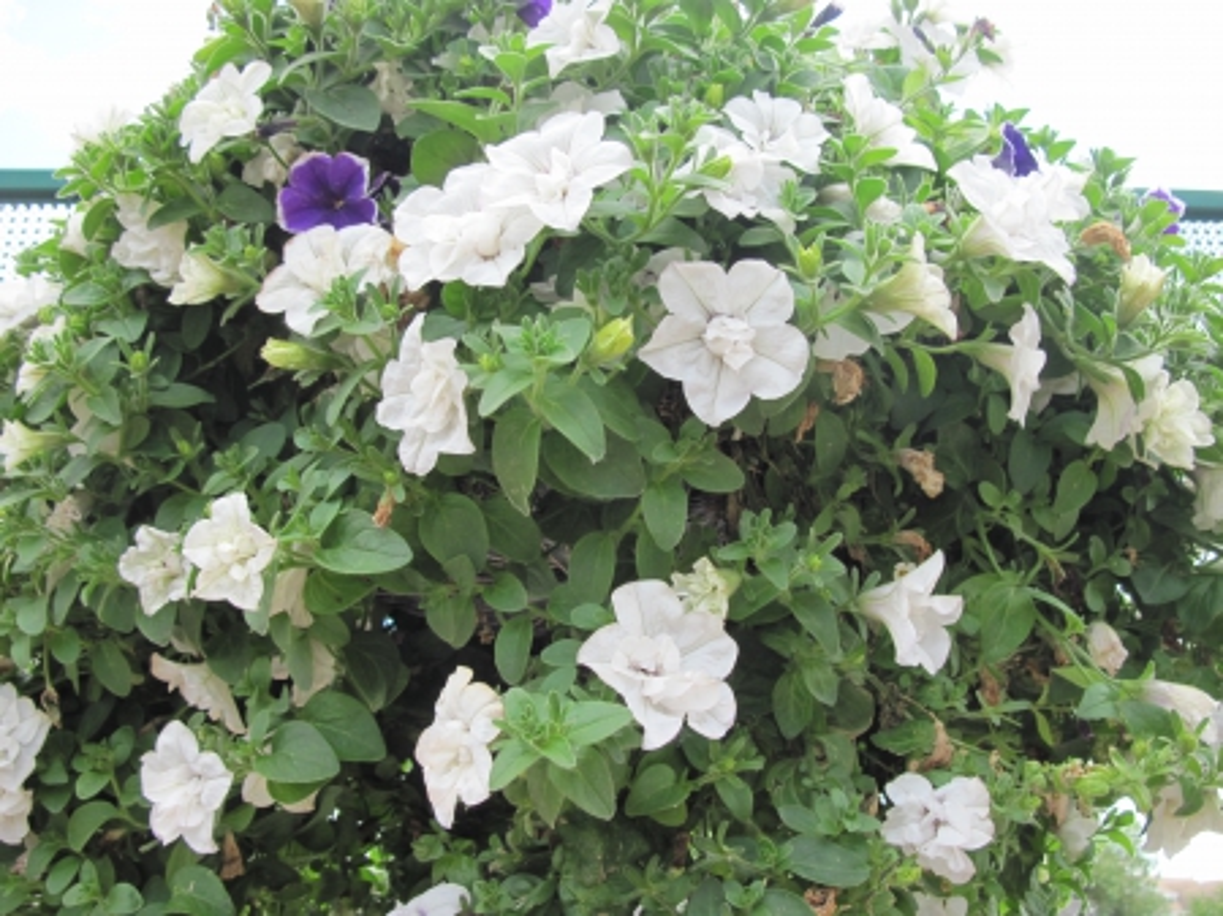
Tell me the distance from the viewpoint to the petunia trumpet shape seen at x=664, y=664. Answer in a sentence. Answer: The depth is 26.8 inches.
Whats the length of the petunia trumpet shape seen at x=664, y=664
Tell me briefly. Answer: 2.5 inches, roughly.
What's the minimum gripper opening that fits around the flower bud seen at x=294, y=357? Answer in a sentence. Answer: I'd say 0.4 inches.
